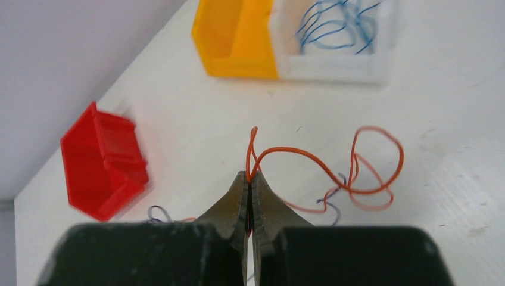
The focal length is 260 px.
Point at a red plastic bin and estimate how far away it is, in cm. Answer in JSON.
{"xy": [93, 190], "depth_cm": 46.6}
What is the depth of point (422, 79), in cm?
26.4
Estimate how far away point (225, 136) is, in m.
0.385
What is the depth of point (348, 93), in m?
0.302
